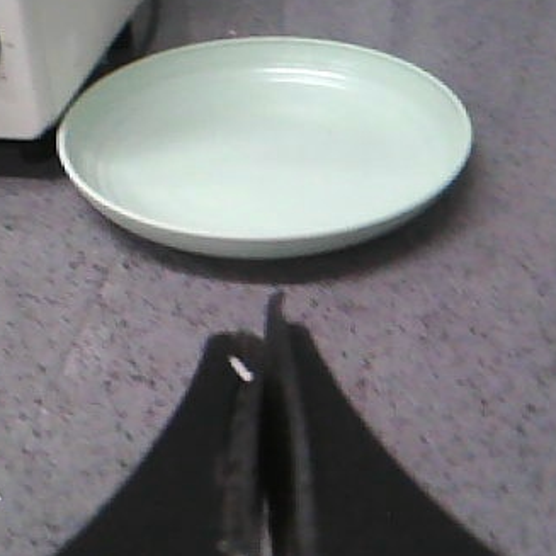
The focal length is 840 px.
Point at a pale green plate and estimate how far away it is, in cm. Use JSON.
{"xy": [240, 147], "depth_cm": 42.8}
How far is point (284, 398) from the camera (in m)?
0.092
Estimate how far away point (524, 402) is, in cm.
28.8
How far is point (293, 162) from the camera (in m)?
0.414
